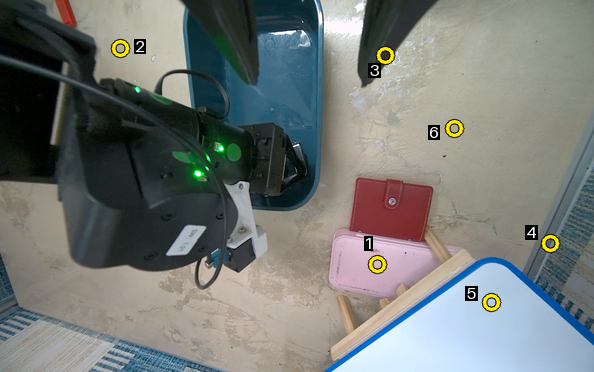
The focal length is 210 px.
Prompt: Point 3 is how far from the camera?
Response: Looks like 0.07 m.

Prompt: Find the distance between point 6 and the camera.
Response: Roughly 0.27 m.

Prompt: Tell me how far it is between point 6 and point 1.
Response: I'd say 0.20 m.

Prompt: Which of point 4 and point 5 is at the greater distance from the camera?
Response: Point 4 is more distant.

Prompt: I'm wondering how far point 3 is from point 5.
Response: Estimated: 0.25 m.

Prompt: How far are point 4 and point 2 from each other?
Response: 0.69 m or so.

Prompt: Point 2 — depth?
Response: Looks like 0.33 m.

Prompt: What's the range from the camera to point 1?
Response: It's 0.31 m away.

